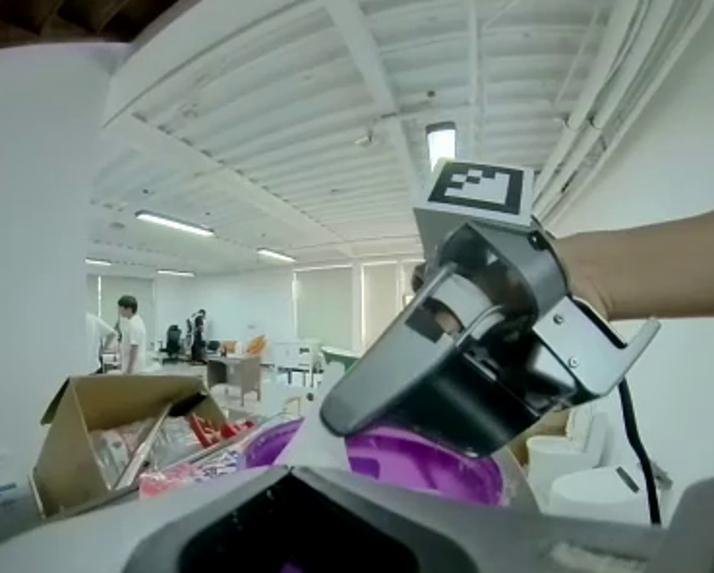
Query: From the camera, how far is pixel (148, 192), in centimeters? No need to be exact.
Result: 281 cm
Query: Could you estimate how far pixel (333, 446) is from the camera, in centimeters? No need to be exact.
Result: 14 cm
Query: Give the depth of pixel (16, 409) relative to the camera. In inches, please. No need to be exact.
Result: 21 in
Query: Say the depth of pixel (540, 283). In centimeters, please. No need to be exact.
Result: 13 cm
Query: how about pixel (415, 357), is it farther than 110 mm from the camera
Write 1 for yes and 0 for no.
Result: 1
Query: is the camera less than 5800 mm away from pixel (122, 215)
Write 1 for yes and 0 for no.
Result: 1
